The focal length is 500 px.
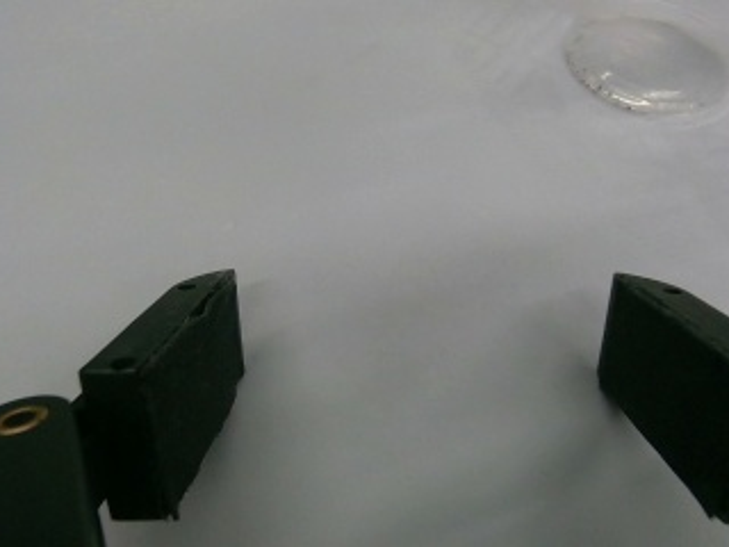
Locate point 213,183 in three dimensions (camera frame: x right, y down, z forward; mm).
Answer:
(-40, -24, 132)

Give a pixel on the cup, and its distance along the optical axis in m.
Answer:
(650, 62), 0.152 m

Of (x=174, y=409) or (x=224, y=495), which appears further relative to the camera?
(x=224, y=495)

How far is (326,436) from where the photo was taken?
0.326 ft

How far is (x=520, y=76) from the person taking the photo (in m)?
0.152

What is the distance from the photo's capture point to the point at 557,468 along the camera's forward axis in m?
0.096

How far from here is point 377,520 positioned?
0.092 m

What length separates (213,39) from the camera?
0.162m

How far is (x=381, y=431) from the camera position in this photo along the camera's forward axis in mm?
100

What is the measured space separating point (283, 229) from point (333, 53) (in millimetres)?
69

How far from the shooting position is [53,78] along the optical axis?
154 millimetres

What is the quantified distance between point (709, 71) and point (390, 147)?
10.4 cm

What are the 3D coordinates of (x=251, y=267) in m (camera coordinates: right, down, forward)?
(-0.027, -0.001, 0.119)

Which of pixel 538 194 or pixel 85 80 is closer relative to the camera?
pixel 538 194

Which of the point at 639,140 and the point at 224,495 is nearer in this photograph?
the point at 224,495

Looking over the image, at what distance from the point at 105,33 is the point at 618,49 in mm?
168

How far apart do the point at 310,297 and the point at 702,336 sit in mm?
76

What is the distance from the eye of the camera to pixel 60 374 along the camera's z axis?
0.107m
